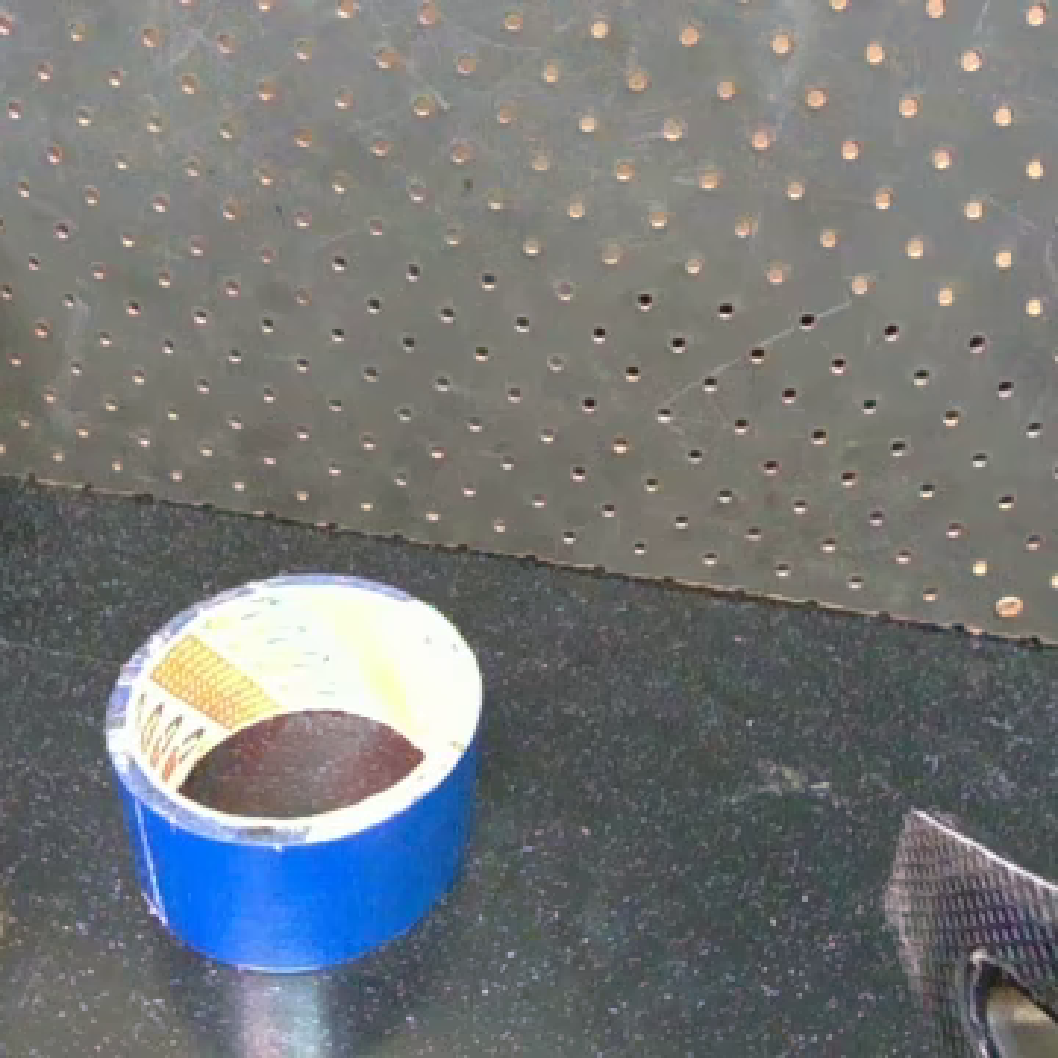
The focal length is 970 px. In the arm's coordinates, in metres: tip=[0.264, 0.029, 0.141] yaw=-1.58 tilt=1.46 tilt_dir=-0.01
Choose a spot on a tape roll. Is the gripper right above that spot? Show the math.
Tape roll: pixel (298, 771)
Where the gripper would land: below the image
Offset right in the image ≈ -0.038 m
Offset up in the image ≈ 0.122 m
Image right, in the arm's axes = (cos(yaw), sin(yaw)) = (cos(-1.58), sin(-1.58)) = (-0.009, -1.000)
Image up, in the arm's axes = (-sin(yaw), cos(yaw)) = (1.000, -0.009)
Move = offset right × image right + offset up × image up = -0.038 × (-0.009, -1.000) + 0.122 × (1.000, -0.009) = (0.122, 0.037) m
New position = tip + move = (0.264, 0.029) + (0.122, 0.037) = (0.386, 0.066) m
Distance to move = √(0.122² + 0.037²) = 0.127 m
Lined up (within 0.02 m)? 0.127 ≥ 0.02, so no
